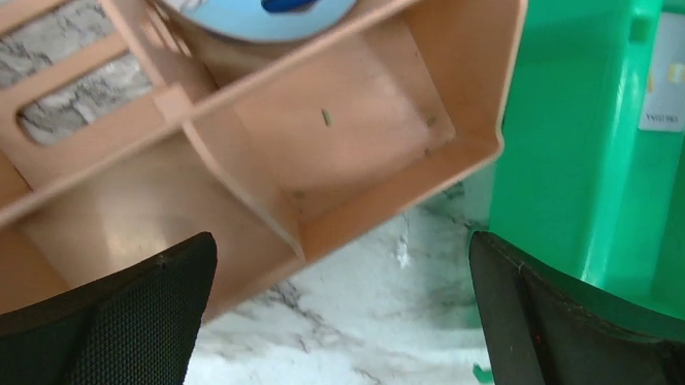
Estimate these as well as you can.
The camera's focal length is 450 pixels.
Panning which way, left or right, would carry the green bin at (647, 188) out of view before it ever reaches the centre?

Left.

To tow the green bin at (647, 188) further from the centre of the photo, which side of it should the rope be tied to, left or right?

Right.

